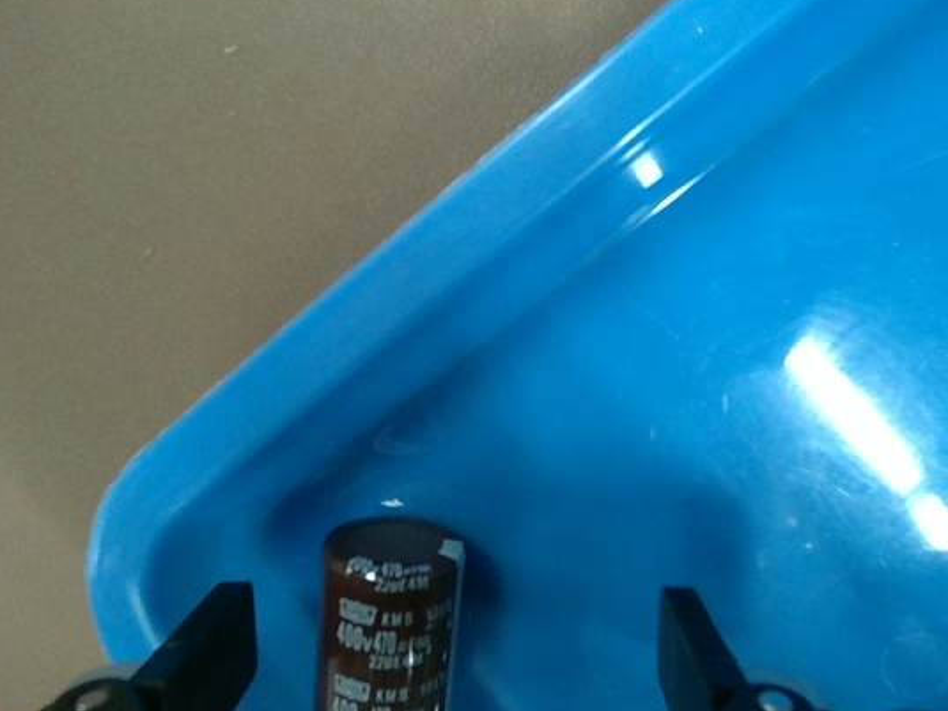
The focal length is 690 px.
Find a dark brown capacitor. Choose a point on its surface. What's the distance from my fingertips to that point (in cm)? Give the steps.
Where the fingertips would meet: at (457, 623), depth ≈ 16.4 cm
Dark brown capacitor: at (394, 570), depth ≈ 12.9 cm
Forward = object depth - fingertip depth = 12.9 - 16.4 = -3.5 cm
Right of the fingertips ≈ -1.0 cm
Down from the fingertips ≈ -2.4 cm
Total distance = √(forward² + right² + down²) = √((-3.5)² + (-1.0)² + (-2.4)²) = 4.4 cm
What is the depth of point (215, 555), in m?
0.145
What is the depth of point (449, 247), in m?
0.114
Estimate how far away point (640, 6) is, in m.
0.135
